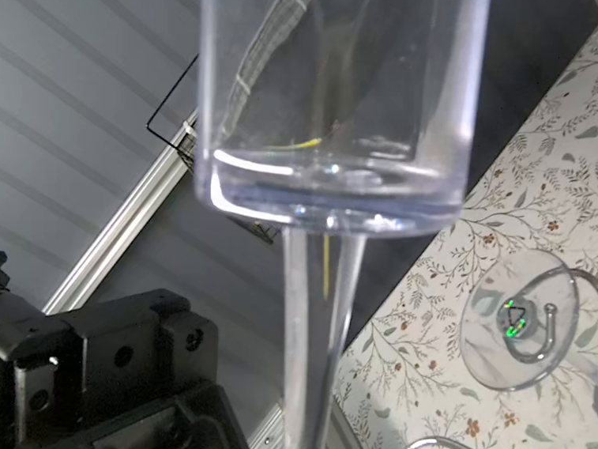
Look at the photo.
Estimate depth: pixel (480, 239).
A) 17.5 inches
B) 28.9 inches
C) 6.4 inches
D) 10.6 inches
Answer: B) 28.9 inches
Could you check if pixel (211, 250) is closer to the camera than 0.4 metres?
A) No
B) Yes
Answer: A) No
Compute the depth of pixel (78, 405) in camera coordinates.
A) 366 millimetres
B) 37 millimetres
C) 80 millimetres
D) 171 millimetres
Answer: D) 171 millimetres
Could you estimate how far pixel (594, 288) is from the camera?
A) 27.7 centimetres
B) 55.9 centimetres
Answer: B) 55.9 centimetres
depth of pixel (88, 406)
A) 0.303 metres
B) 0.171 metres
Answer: B) 0.171 metres
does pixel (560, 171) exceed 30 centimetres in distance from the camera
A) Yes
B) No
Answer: A) Yes
